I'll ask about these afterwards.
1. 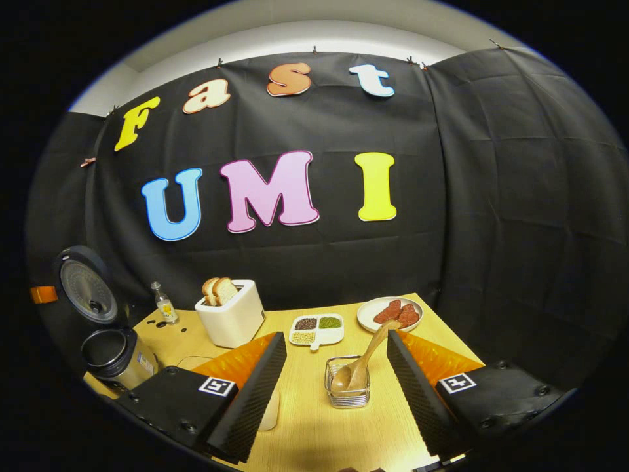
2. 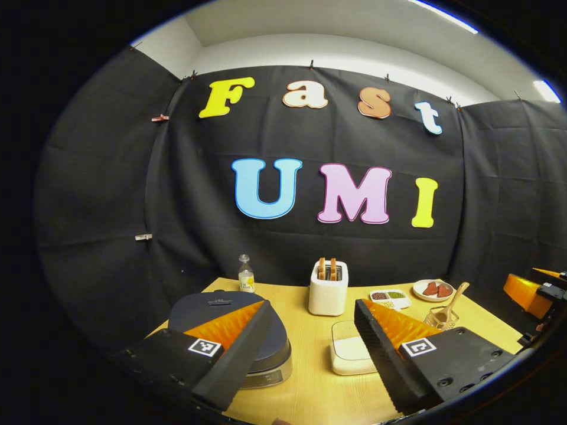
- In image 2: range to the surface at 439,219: 74.5 centimeters
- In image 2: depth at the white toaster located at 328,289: 54.2 centimeters
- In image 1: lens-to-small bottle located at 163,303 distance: 59.6 centimeters
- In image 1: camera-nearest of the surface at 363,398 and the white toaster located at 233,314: the surface at 363,398
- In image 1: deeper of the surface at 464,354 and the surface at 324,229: the surface at 324,229
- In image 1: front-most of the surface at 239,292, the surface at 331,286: the surface at 239,292
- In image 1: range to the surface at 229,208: 75.6 centimeters
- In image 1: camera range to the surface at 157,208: 70.6 centimeters
